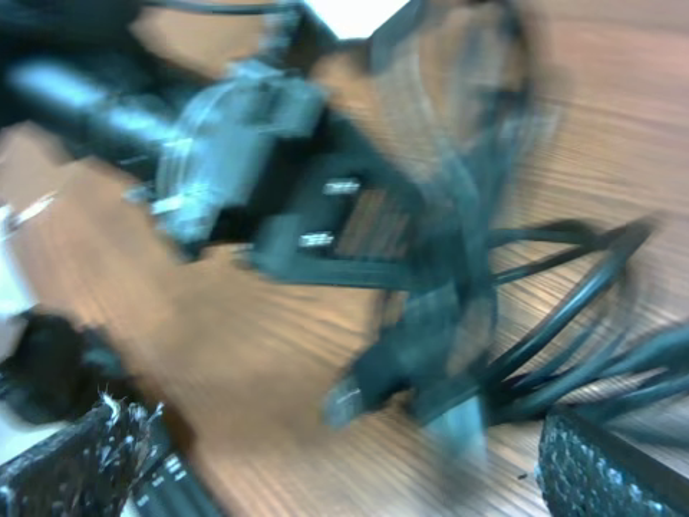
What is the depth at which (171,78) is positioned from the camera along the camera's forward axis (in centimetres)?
17.7

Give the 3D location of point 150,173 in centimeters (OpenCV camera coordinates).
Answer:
(-7.5, -3.3, 17.8)

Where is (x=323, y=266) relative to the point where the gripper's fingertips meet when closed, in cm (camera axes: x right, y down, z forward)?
(-0.8, -3.1, 7.5)

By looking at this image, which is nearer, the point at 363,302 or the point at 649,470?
the point at 649,470

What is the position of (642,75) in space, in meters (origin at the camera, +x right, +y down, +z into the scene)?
(0.355, -0.218, 0.548)

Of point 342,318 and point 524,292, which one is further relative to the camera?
point 342,318

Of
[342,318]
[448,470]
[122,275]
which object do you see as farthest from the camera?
[122,275]

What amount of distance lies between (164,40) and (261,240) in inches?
37.19

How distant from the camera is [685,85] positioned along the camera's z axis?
0.517 meters

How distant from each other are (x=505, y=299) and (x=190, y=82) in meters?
0.354

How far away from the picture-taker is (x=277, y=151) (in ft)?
0.497

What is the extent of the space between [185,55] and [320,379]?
2.643ft

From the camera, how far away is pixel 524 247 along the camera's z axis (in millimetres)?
465

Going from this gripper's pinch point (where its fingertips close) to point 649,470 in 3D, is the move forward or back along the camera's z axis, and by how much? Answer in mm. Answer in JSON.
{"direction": "back", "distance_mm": 29}

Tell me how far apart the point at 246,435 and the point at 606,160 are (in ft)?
1.538

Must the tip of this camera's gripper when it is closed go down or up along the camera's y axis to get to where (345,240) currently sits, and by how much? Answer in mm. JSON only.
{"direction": "up", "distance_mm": 41}

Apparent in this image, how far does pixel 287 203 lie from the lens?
6.52 inches

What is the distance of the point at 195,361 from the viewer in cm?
52.9

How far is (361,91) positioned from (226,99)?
602 millimetres

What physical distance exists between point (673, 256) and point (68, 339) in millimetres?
548

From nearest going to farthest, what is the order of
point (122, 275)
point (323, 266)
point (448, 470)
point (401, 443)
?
point (323, 266), point (448, 470), point (401, 443), point (122, 275)

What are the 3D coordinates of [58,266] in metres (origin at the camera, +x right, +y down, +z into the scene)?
(-0.457, 0.013, 0.741)

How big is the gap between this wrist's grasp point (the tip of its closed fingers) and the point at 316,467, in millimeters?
351

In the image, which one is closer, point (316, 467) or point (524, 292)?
point (316, 467)

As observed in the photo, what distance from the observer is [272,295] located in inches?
21.56

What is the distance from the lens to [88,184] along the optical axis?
86.6 centimetres

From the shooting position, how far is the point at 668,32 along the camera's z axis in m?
0.574
